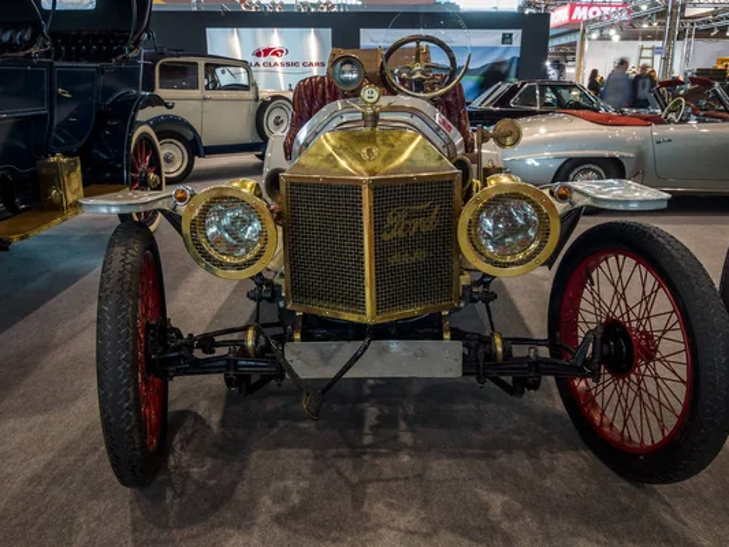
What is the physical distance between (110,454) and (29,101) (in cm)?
295

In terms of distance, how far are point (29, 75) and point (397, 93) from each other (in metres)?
2.45

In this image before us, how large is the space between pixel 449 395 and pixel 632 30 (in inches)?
990

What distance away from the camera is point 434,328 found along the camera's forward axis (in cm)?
214

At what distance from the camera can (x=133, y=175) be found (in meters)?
5.08

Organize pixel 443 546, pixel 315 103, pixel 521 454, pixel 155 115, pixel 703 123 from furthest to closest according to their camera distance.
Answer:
1. pixel 155 115
2. pixel 703 123
3. pixel 315 103
4. pixel 521 454
5. pixel 443 546

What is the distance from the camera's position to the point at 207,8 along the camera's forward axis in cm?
1277

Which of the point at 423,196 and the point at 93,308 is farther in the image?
the point at 93,308

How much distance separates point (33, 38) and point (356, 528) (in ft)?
12.9

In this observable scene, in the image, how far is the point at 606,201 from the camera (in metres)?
1.91

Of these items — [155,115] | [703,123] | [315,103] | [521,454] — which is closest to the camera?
[521,454]

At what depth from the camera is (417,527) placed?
1.80 meters

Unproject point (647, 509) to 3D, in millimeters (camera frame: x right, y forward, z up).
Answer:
(850, 1842, -708)

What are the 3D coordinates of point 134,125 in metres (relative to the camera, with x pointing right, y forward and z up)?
(-1.74, 4.75, 1.13)

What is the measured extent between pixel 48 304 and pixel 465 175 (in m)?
2.65

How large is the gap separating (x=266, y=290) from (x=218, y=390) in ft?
2.16

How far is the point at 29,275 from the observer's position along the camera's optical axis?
428 cm

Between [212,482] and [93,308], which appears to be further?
[93,308]

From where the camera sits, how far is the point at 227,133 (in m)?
8.72

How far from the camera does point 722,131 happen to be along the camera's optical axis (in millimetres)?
5690

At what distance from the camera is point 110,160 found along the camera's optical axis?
15.3 ft

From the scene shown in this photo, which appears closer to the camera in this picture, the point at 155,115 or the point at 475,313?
the point at 475,313

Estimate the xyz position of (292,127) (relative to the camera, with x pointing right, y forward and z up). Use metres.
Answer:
(-0.40, 3.46, 0.81)
